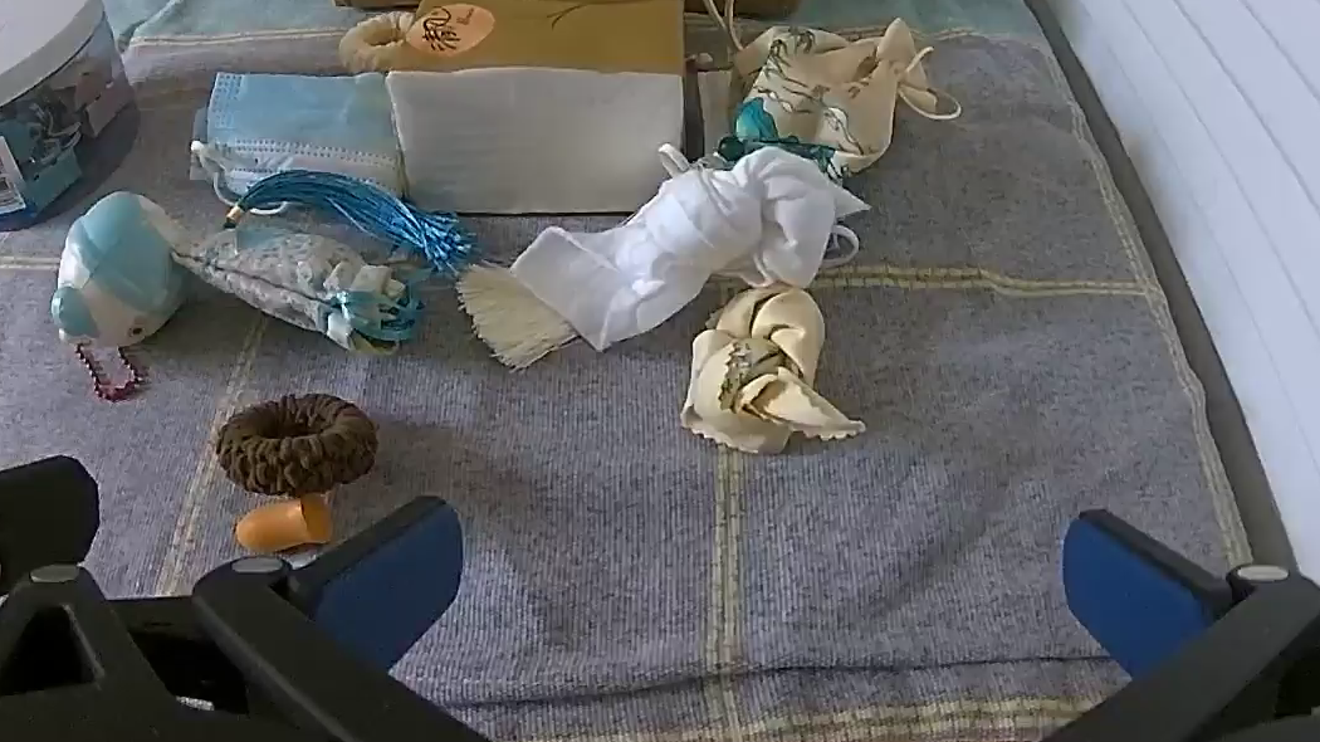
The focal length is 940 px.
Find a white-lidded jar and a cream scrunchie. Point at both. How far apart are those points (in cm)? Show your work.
White-lidded jar: at (19, 93), depth: about 26.5 cm
Cream scrunchie: at (752, 395), depth: about 24.2 cm
Offset across the image: about 29.6 cm
Depth offset = 26.5 - 24.2 = 2.3 cm
Distance = sqrt(offset across the image^2 + depth offset^2) = sqrt(29.6^2 + 2.3^2) = 29.7 cm
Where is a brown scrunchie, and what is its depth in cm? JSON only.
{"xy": [312, 440], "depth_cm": 21.6}
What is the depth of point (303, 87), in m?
0.308
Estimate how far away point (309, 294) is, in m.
0.251
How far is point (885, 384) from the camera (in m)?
0.276
